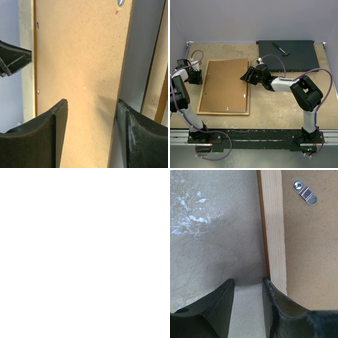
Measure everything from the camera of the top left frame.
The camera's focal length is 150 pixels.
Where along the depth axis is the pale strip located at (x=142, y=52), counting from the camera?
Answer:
Approx. 0.167 metres
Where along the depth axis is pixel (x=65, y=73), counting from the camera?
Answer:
Approx. 0.237 metres
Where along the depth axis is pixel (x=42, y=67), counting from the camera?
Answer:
Approx. 0.338 metres
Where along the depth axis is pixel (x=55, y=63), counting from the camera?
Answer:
Approx. 0.271 metres
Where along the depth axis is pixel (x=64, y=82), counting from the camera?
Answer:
Approx. 0.242 metres
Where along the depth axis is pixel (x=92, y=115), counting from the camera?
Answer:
Approx. 0.179 metres
